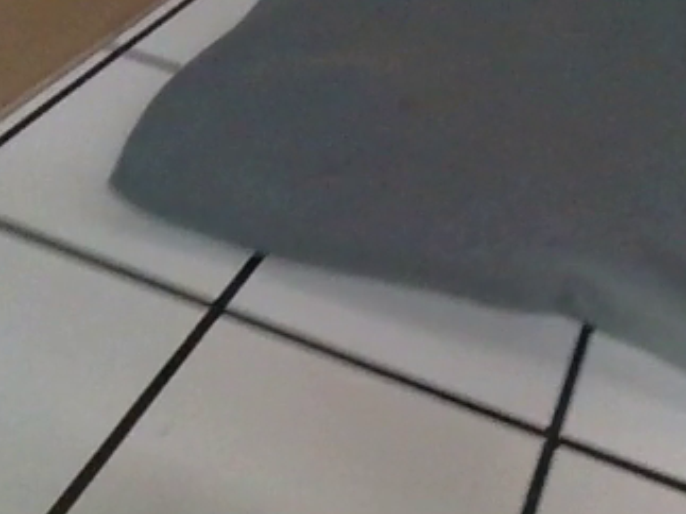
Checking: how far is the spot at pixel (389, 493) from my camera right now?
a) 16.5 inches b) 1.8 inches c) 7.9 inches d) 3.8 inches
c

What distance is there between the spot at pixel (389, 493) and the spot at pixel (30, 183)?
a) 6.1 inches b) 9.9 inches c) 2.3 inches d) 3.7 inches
a

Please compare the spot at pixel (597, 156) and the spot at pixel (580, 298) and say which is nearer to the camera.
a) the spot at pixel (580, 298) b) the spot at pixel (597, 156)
a

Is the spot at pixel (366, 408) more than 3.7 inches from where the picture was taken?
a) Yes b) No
a

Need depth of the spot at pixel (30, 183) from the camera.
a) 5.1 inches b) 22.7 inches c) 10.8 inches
c

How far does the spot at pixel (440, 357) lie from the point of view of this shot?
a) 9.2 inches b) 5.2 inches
a

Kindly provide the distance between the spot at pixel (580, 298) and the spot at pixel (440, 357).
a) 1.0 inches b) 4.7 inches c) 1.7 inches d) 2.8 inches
c

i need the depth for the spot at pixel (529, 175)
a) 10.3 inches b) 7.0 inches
a

